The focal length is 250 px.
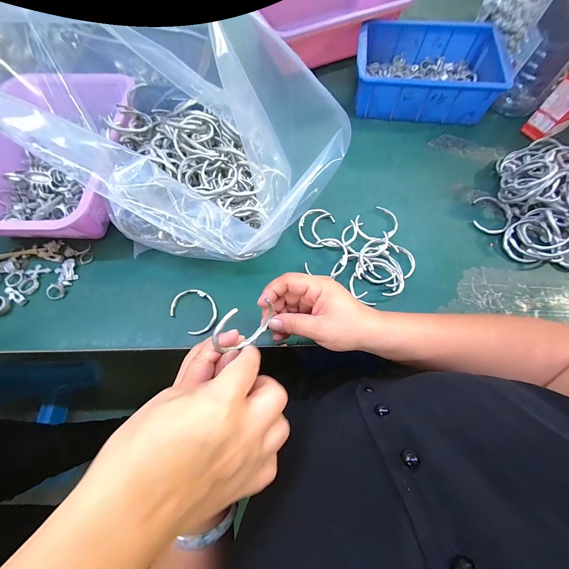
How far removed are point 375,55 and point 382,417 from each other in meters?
0.652

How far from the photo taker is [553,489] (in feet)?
0.422

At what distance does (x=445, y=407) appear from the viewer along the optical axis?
0.187 meters

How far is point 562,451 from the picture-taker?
0.463 ft

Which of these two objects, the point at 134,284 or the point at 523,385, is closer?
the point at 523,385

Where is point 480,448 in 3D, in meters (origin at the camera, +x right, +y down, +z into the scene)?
(0.121, 0.102, 0.154)

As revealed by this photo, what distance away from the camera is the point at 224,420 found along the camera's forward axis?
0.142 meters

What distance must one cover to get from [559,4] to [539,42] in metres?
0.053

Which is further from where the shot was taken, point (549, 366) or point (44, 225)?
point (44, 225)

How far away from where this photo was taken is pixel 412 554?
0.412 ft

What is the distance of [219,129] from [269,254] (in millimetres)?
202

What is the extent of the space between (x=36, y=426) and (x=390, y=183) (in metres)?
0.806

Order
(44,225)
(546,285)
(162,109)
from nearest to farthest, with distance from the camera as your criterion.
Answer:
(44,225) < (546,285) < (162,109)

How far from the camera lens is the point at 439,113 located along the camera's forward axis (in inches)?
17.18

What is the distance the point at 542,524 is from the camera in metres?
0.120

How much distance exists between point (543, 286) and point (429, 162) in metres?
0.252

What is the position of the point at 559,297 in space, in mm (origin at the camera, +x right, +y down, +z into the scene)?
(371, 17, 336)

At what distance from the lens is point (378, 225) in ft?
1.266

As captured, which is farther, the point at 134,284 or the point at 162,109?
the point at 162,109

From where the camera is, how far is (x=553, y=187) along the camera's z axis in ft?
1.163

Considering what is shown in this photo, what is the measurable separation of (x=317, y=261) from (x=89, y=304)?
33.1cm

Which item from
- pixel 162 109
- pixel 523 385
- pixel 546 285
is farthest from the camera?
pixel 162 109

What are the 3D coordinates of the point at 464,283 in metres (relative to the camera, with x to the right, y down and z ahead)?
(0.252, -0.002, 0.348)
